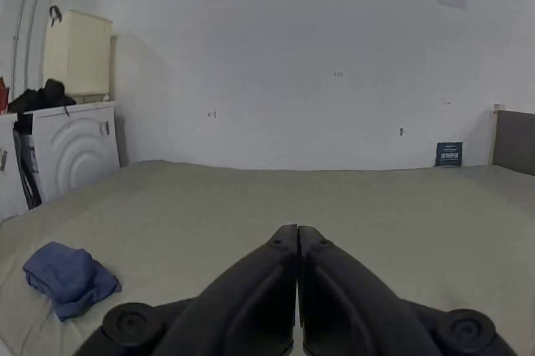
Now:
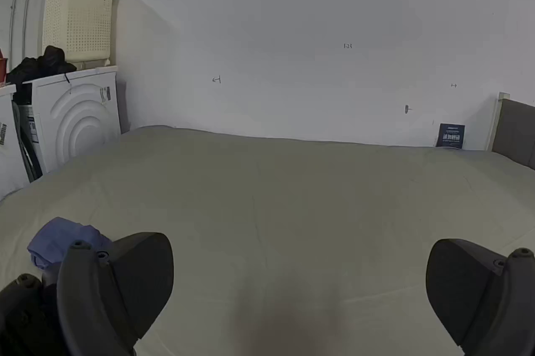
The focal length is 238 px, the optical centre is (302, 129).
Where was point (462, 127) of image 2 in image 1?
[459, 144]
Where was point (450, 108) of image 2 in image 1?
[445, 126]
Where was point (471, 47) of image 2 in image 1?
[461, 63]
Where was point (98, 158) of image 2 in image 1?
[97, 189]
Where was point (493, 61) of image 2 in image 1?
[485, 75]
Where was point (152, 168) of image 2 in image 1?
[149, 199]
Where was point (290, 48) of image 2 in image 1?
[282, 79]
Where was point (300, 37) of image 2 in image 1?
[291, 68]
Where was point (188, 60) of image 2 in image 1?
[184, 95]
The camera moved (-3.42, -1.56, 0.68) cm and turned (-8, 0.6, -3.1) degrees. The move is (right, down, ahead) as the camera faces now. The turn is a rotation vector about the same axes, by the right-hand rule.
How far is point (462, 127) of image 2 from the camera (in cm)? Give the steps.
Match in image 1: (459, 144)
Lens distortion: too large to triangulate
Estimated depth: about 114.8 cm
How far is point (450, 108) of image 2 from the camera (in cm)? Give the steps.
Match in image 1: (445, 126)
Lens distortion: too large to triangulate
Estimated depth: about 112.6 cm
